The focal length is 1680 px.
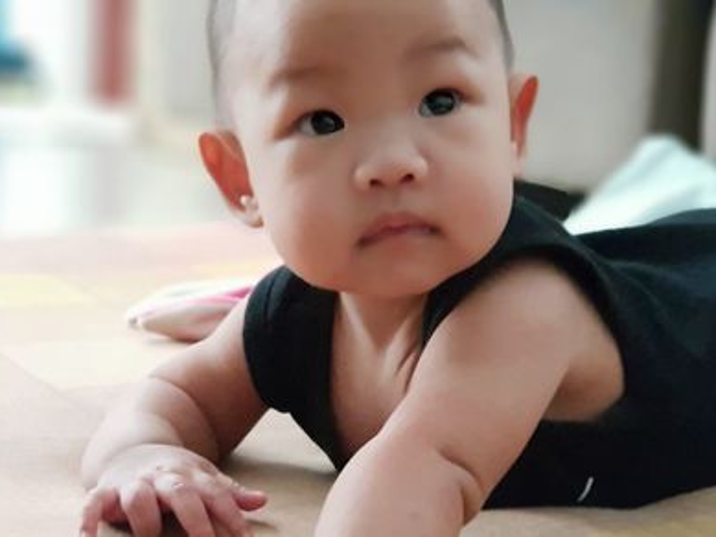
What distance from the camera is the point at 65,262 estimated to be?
1543mm

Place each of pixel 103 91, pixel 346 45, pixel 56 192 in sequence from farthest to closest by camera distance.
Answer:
pixel 103 91
pixel 56 192
pixel 346 45

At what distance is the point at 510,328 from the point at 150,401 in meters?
0.22

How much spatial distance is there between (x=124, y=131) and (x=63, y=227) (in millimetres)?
1221

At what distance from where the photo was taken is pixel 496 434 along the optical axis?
769 millimetres

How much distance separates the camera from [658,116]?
1866 mm

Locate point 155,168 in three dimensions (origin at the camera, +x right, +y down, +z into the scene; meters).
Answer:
(-0.38, -0.19, 3.12)

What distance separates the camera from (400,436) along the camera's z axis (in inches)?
29.8

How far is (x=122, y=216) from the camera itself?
8.43 ft

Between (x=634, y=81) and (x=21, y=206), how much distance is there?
1.13 metres

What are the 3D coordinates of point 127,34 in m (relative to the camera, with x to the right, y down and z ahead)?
(-0.56, -0.57, 4.04)

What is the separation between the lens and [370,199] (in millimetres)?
750

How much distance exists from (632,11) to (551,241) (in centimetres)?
109

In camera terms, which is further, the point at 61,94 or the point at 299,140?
the point at 61,94

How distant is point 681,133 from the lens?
189 centimetres

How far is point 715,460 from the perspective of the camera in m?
0.91

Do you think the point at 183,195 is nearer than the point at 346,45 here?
No

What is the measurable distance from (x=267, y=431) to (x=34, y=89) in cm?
332

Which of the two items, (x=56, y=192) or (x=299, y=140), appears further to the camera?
(x=56, y=192)

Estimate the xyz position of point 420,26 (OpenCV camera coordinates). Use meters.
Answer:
(0.03, -0.11, 0.76)

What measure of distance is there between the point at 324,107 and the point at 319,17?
0.04m

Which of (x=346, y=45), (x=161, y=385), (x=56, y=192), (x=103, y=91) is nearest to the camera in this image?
(x=346, y=45)

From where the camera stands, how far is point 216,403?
926 millimetres
